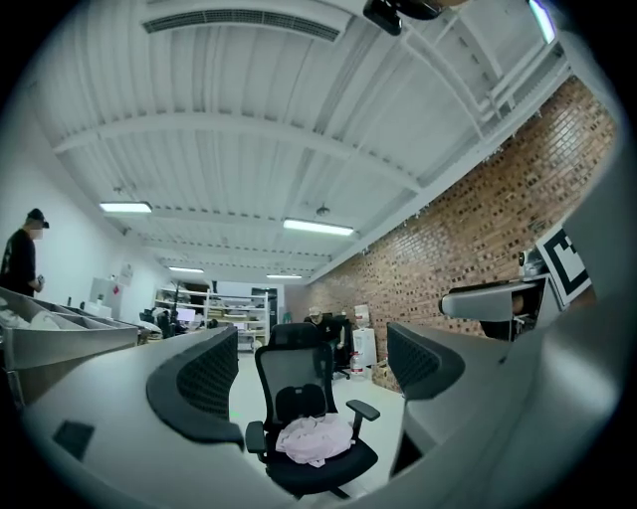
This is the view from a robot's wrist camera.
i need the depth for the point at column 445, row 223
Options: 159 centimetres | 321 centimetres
159 centimetres
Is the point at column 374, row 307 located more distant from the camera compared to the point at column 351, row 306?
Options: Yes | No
No
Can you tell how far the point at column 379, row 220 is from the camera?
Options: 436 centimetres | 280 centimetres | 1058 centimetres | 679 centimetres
280 centimetres
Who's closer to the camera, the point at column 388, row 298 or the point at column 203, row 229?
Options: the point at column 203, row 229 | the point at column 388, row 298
the point at column 388, row 298
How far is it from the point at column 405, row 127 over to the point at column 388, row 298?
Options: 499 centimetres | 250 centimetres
250 centimetres
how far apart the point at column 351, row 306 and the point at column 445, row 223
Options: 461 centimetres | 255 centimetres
255 centimetres
